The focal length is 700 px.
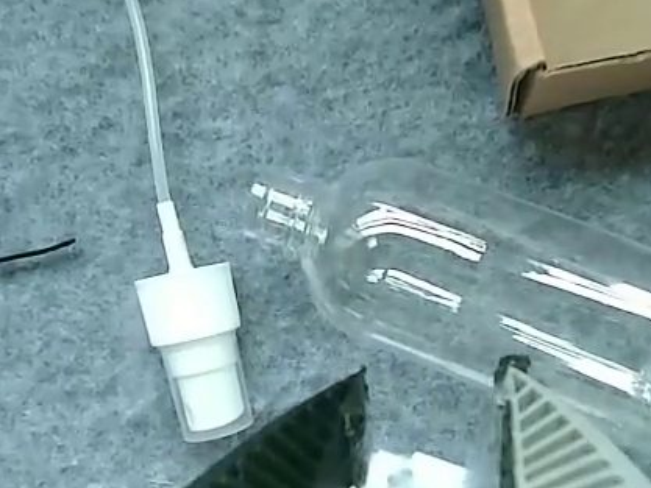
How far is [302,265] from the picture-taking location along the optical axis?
18.0 centimetres

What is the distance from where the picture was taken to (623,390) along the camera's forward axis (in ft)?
0.535

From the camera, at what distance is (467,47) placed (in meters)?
0.172

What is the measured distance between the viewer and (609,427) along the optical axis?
0.537ft

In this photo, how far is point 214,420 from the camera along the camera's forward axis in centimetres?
17.0

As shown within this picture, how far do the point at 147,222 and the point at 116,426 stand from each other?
5.5cm

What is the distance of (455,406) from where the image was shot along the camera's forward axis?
6.77 inches

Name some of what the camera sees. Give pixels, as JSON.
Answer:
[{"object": "uncapped clear bottle", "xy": [545, 311]}]

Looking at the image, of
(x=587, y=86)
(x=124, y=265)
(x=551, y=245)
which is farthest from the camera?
(x=124, y=265)

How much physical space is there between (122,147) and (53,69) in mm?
27

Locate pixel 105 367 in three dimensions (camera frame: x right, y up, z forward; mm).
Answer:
(-58, -33, 191)

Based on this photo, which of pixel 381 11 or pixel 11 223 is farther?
pixel 11 223

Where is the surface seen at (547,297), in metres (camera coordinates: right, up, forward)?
(0.054, -0.013, 0.167)

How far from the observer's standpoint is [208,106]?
185 millimetres

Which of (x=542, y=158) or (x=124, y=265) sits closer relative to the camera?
(x=542, y=158)

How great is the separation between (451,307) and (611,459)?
7.5cm

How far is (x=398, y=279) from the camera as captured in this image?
17.5cm

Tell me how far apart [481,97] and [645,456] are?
0.096 meters
